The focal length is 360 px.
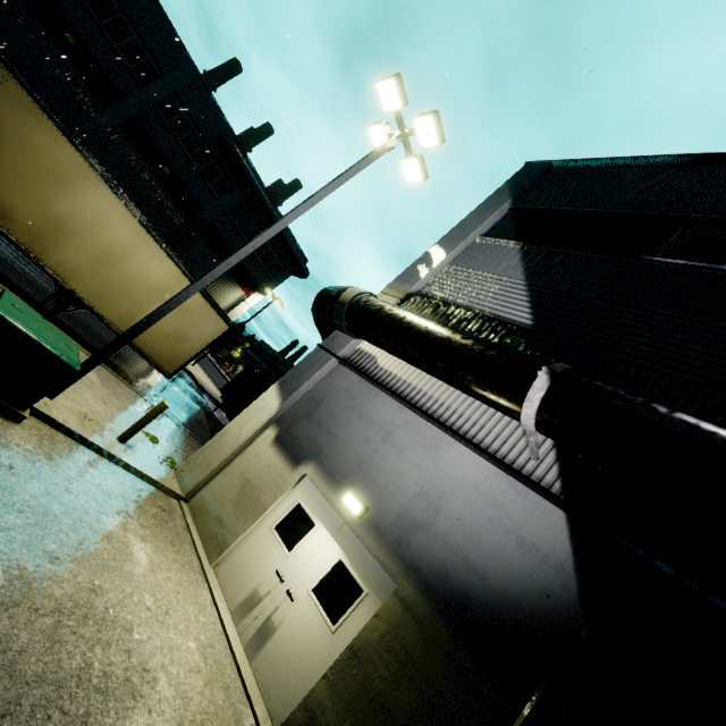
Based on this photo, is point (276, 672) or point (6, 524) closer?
point (6, 524)

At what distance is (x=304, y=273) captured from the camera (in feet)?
117

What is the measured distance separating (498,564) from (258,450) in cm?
576

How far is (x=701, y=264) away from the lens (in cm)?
734

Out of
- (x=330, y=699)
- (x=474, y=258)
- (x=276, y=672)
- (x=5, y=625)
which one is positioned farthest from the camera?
(x=474, y=258)

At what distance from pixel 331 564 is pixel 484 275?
311 inches

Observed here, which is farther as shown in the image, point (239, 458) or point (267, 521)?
point (239, 458)

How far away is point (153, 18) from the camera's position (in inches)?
943

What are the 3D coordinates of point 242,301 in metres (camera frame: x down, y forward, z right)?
(-5.82, 34.16, -11.37)

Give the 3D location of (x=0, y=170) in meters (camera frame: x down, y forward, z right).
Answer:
(-4.39, 8.29, -8.28)

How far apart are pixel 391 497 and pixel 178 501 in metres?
5.13

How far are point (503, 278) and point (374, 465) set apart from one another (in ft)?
19.4

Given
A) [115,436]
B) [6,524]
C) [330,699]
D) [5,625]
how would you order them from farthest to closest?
[115,436]
[330,699]
[6,524]
[5,625]

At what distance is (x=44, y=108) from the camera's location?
8344 millimetres

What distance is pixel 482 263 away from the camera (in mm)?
10266

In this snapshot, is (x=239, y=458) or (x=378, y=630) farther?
(x=239, y=458)

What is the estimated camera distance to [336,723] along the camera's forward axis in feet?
15.6

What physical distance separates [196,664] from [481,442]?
17.7 feet

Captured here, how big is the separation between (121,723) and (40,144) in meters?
11.2

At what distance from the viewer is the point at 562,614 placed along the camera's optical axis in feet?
15.1

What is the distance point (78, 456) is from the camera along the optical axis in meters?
6.39

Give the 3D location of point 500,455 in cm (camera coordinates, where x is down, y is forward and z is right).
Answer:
(161, 632, 240)

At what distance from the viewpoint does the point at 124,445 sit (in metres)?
7.91
